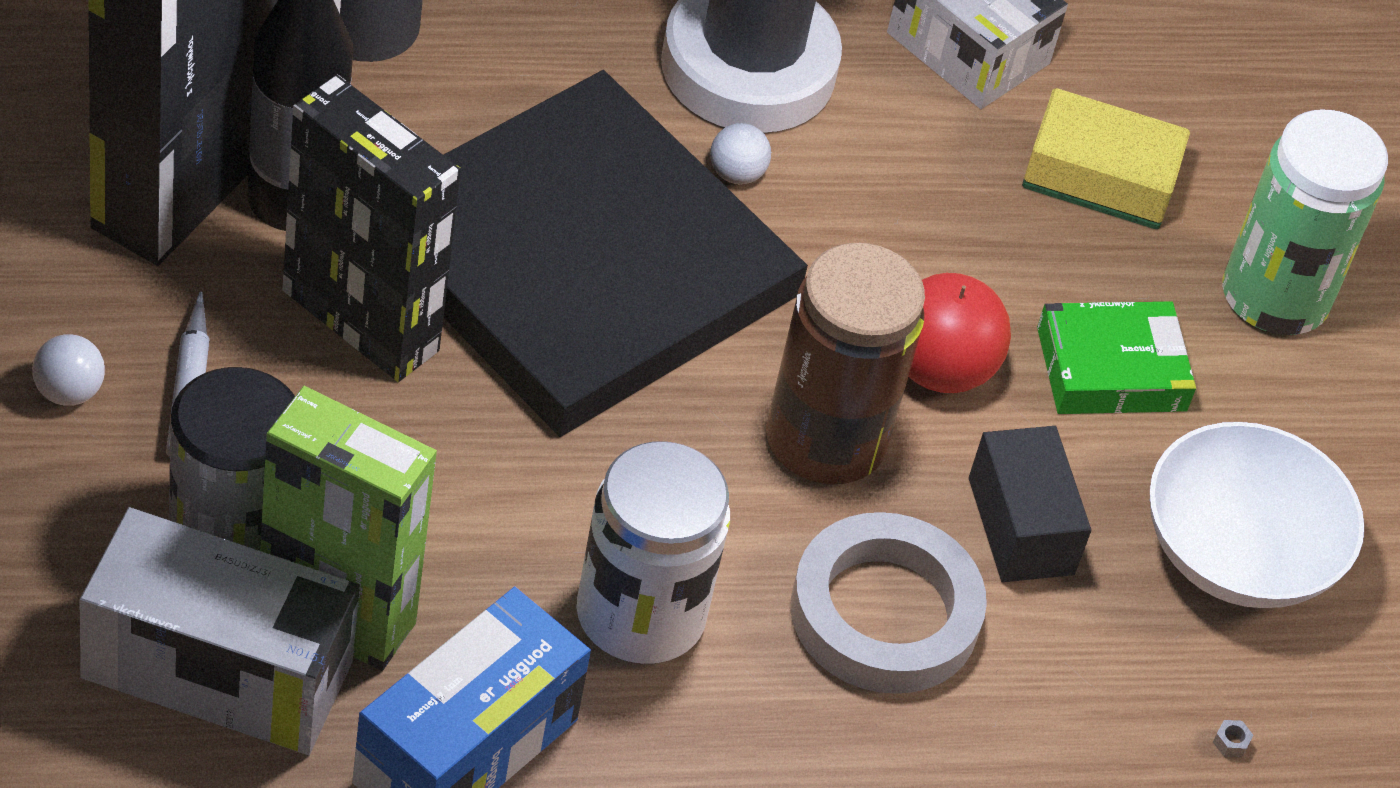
**Question:** Along the camera's viewing axis, how much farther is the surface at (1353, 14) than the jar seen at (653, 552)?
[a] 13 cm
[b] 102 cm
[c] 25 cm
[d] 51 cm
**Answer:** d

**Question:** Check: the sponge seen at (1106, 158) nearer than 100 cm to camera?
[a] No
[b] Yes
**Answer:** a

**Question:** How far from the camera would you say the box seen at (369, 227) is?
[a] 205 cm
[b] 48 cm
[c] 99 cm
**Answer:** a

**Question:** If you measured straight from the sponge seen at (1106, 158) to the jar seen at (653, 552) with a ruler, what would you get?
[a] 51 cm
[b] 191 cm
[c] 79 cm
[d] 123 cm
**Answer:** a

